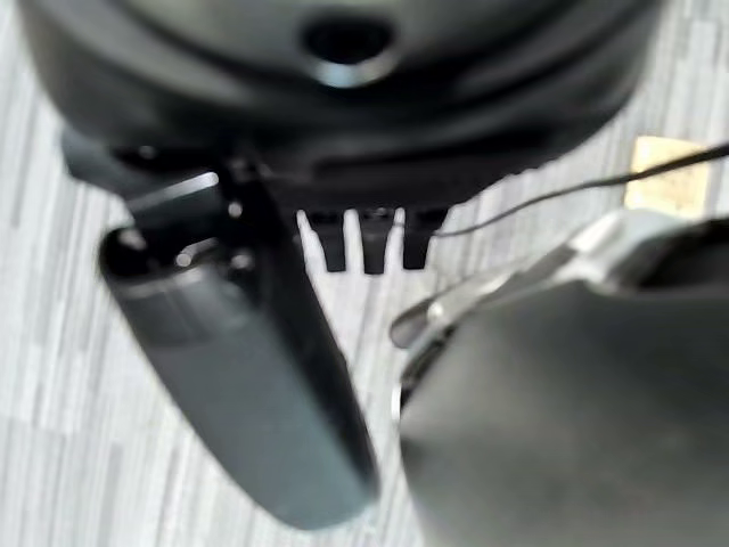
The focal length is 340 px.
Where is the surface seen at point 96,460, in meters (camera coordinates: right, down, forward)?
(-0.497, 0.326, 0.637)

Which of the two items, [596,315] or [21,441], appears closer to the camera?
[596,315]

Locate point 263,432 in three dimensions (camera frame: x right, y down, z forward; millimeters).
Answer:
(-22, 33, 77)

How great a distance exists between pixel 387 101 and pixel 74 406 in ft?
2.716

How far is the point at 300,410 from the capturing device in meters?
0.077

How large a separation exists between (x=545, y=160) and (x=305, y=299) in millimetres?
54

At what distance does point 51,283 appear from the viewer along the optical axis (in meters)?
0.612

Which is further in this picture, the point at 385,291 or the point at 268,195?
the point at 385,291

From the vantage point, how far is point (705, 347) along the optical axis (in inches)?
2.87

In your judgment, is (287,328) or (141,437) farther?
(141,437)

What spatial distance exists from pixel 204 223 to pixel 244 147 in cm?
1.5

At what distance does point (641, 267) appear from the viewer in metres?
0.072

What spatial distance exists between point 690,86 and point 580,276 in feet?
2.781

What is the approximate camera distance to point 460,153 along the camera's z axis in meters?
0.057

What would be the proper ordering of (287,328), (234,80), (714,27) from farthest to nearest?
(714,27) → (287,328) → (234,80)

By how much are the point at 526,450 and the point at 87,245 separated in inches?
29.25

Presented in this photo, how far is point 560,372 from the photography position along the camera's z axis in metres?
0.062

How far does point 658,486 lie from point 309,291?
87mm

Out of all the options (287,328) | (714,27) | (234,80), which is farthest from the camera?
(714,27)

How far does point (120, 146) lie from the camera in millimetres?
55

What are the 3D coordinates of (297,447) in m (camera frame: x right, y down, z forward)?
(-0.016, 0.038, 0.081)

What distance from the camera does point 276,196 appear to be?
0.069m

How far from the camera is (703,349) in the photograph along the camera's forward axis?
0.073 m
